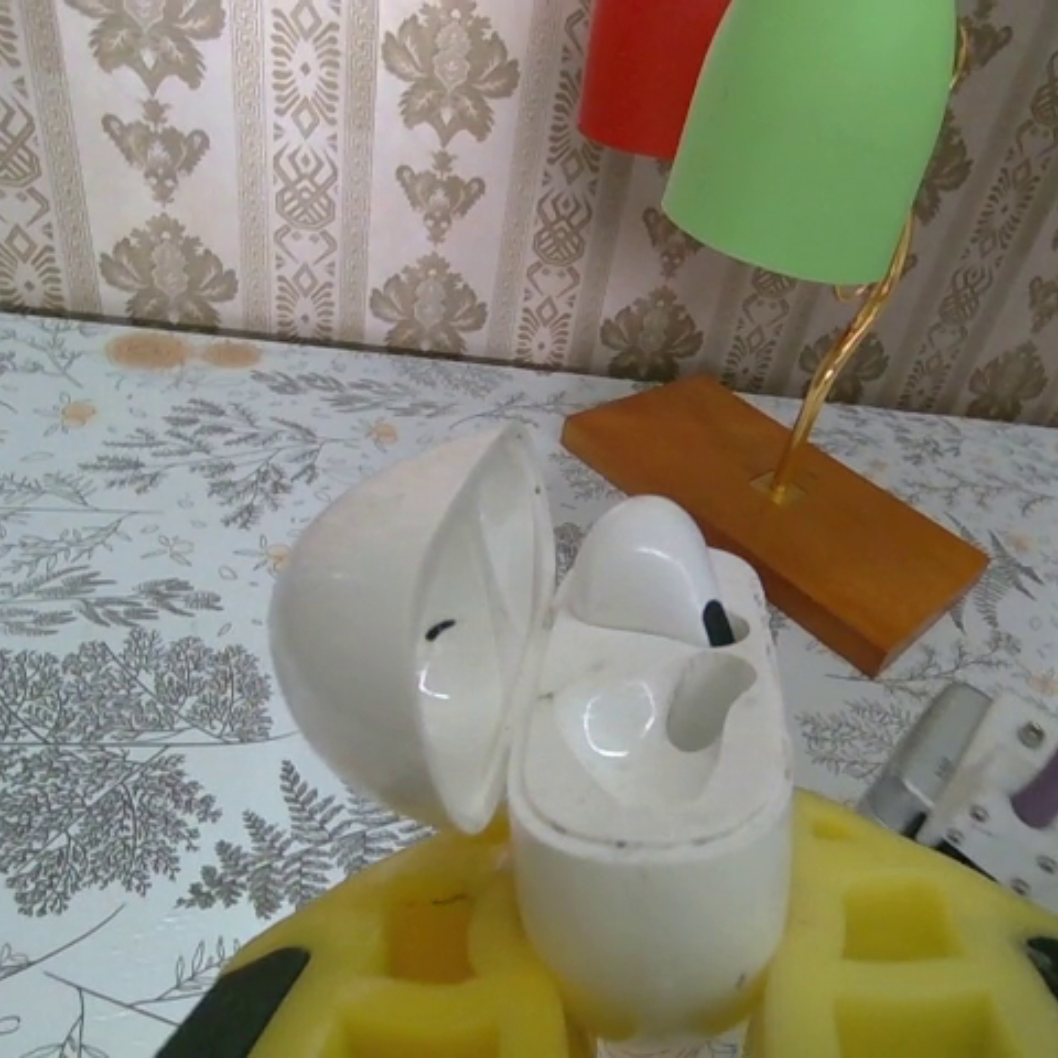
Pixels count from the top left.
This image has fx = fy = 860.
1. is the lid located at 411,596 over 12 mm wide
Yes.
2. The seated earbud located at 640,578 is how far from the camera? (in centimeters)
About 7.6 cm.
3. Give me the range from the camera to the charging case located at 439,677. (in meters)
About 0.062 m.
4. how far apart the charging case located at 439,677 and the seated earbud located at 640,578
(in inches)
About 0.8 in.
